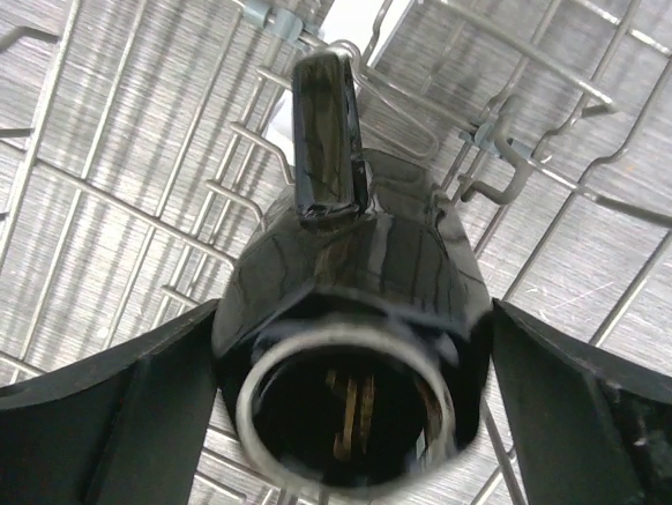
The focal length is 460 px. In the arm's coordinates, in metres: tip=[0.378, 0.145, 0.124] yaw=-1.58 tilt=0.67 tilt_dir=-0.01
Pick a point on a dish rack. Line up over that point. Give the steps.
Dish rack: at (144, 163)
Spot straight below the gripper: (356, 310)
Error right in the picture ≈ -0.117 m
Error up in the picture ≈ 0.048 m
Picture right, in the arm's axes = (cos(yaw), sin(yaw)) = (cos(-1.58), sin(-1.58)) = (-0.009, -1.000)
Picture up, in the arm's axes = (-sin(yaw), cos(yaw)) = (1.000, -0.009)
Move = error right * picture right + error up * picture up = -0.117 * (-0.009, -1.000) + 0.048 * (1.000, -0.009) = (0.049, 0.117) m
Target = tip + move = (0.378, 0.145) + (0.049, 0.117) = (0.427, 0.262) m
Length of the move = sqrt(0.049^2 + 0.117^2) = 0.127 m
Already lined up (within 0.02 m)? 0.127 >= 0.02, so no
